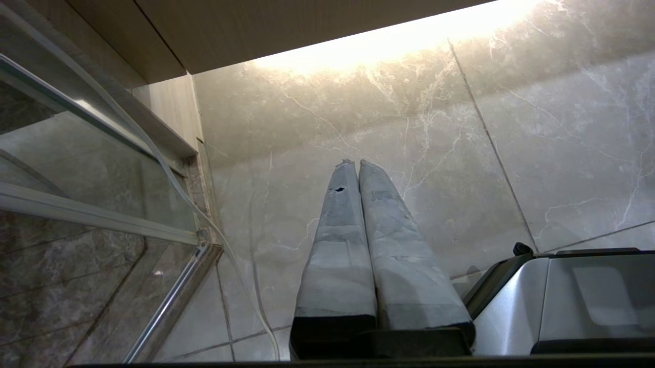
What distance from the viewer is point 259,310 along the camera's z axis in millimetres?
600

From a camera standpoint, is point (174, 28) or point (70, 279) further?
point (70, 279)

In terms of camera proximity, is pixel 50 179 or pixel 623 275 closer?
pixel 50 179

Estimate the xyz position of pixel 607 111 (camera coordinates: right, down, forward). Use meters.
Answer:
(0.578, -0.166, 0.684)

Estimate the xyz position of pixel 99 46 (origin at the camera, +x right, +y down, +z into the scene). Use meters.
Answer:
(-0.256, -0.163, 0.369)

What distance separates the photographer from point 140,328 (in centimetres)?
55.4

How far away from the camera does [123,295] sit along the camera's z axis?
57.1 centimetres

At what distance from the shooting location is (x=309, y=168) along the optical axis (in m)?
0.669

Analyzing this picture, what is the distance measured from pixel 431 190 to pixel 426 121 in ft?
0.486

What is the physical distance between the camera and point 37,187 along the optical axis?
0.274 meters

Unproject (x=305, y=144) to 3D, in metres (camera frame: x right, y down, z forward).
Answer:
(-0.047, -0.096, 0.683)

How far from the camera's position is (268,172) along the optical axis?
0.668 meters

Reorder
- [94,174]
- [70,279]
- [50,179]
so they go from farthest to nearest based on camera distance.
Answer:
1. [70,279]
2. [94,174]
3. [50,179]

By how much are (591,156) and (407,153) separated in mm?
366

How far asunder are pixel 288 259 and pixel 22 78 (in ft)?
1.468

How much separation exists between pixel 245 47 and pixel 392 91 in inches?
13.87

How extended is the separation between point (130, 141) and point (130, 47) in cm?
11.9

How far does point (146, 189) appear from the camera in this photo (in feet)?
1.492

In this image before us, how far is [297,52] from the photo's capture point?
73.8 centimetres

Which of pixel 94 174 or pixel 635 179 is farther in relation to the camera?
pixel 635 179

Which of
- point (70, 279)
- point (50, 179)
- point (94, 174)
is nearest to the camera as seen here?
point (50, 179)

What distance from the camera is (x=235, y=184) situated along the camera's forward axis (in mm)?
661

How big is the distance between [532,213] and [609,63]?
0.391 m
